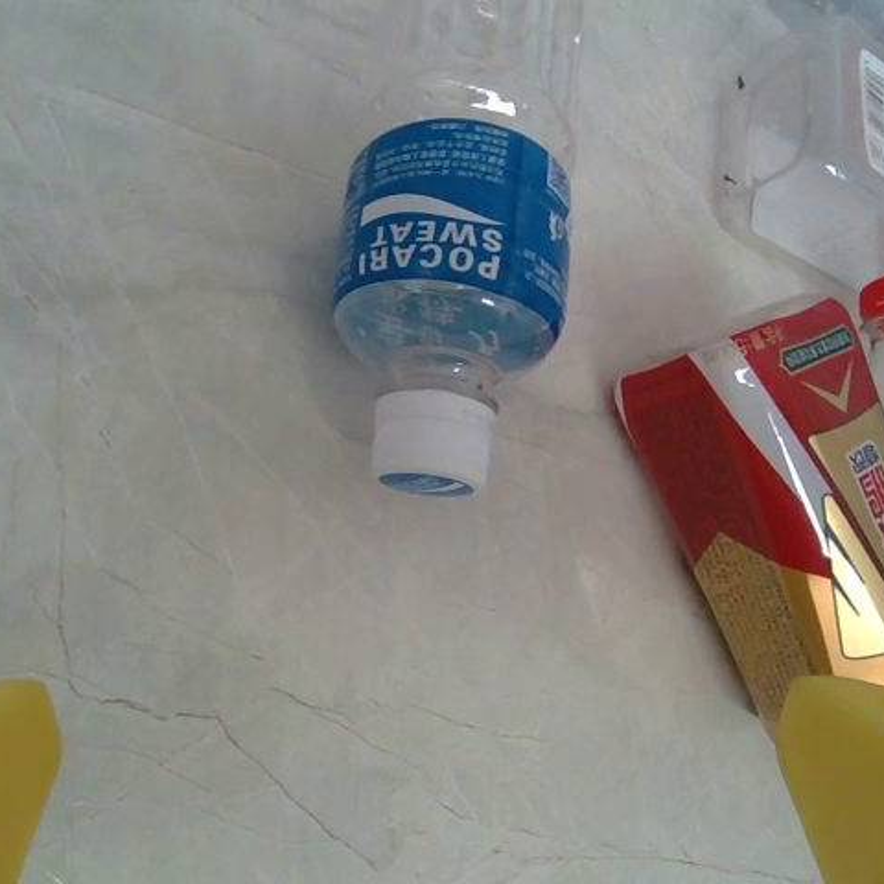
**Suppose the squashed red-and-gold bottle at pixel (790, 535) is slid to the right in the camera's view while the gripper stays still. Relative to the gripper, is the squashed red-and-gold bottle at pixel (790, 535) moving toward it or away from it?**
away from it

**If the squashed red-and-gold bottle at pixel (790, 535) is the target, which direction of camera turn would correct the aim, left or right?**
right

